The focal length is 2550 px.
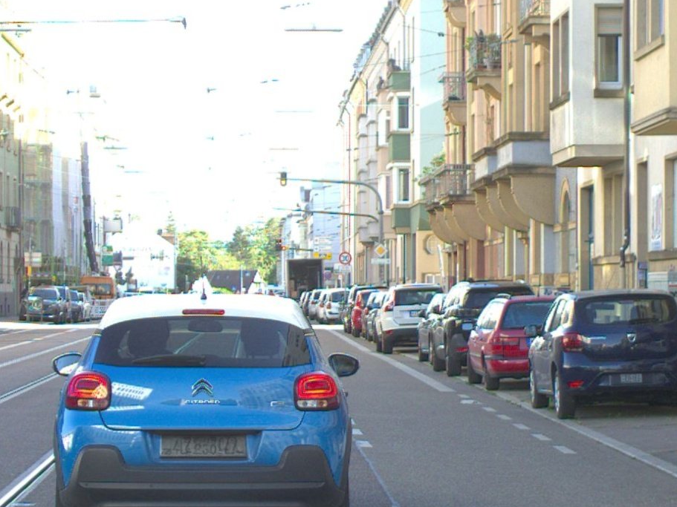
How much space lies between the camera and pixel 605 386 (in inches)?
1166

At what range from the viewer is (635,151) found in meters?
50.3

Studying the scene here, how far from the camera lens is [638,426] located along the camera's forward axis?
96.7 ft

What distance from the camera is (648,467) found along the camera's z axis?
77.8ft

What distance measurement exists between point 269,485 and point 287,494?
0.11 metres

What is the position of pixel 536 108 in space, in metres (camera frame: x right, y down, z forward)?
(5.31, -3.87, 68.45)

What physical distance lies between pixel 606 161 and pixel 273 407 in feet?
122

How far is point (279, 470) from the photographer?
536 inches

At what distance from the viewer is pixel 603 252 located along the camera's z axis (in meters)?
57.6

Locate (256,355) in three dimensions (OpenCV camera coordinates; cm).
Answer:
(-45, 55, 1384)

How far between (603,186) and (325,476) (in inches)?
1741

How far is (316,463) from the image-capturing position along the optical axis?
1366 cm

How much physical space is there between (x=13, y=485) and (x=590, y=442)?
884 centimetres

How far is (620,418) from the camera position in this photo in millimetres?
31274

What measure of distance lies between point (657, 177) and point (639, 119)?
1521 mm

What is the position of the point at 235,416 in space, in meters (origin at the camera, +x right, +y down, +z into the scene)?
(-0.55, 0.87, 13.69)

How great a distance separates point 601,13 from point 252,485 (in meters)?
37.6

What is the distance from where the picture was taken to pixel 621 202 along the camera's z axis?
5445 cm
